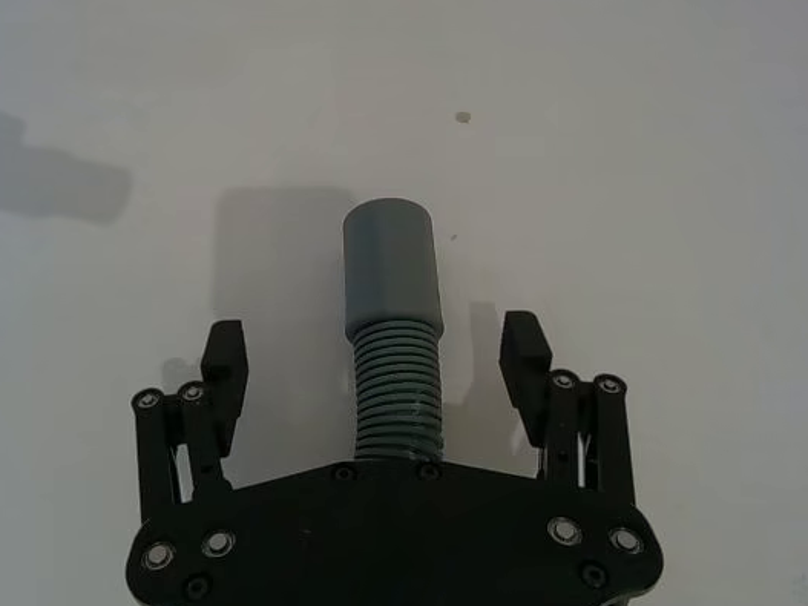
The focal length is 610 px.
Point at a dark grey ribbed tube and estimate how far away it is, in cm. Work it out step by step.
Position in the image: (394, 321)
Edges: (345, 330), (442, 328)
Size in the image = sqrt((442 - 345)^2 + (330 - 328)^2) = 97 px
Real size ≈ 2.7 cm
Distance = focal length * real size / size in the image = 610 * 2.7 / 97 = 17.0 cm
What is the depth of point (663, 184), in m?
0.218
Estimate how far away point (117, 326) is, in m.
0.194
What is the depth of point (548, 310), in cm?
20.0
